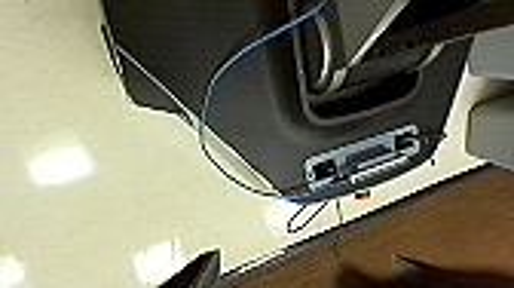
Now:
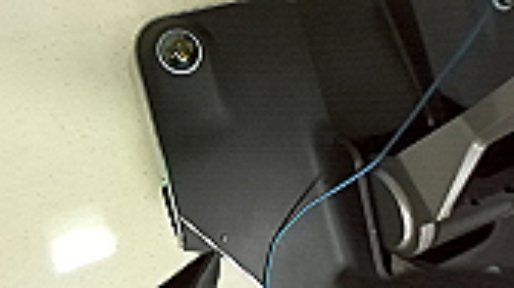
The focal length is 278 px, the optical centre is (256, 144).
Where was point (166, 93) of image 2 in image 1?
out of view
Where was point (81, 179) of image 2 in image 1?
[31, 51]
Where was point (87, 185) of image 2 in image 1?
[38, 58]
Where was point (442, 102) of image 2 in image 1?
out of view
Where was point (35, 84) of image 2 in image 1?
out of view
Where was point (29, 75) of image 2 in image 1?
out of view
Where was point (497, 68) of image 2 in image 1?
out of view
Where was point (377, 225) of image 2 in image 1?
[306, 65]
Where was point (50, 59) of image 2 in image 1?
out of view
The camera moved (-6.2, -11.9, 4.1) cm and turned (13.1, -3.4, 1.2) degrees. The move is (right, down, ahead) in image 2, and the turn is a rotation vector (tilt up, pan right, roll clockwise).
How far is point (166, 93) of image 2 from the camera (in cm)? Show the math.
In image 1: out of view, so can't triangulate
Depth ≈ 33.6 cm
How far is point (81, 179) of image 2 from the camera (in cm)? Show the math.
In image 1: (31, 51)
Lens distortion: small
With the camera's turn undone = (31, 51) rotated by (-13.1, 3.4, -1.2) degrees = (65, 124)
Shift in y = 124 - 179 = -55 px
Pixels from centre = 124 - 144 = -20 px
Depth = (focal length * move down - pixels from centre * move ahead) / shift = (278 * (-11.9) - (-20) * 4.1) / (-55) = (-3308.2 - (-82)) / (-55) = -3226.2 / (-55) = 58.7 cm
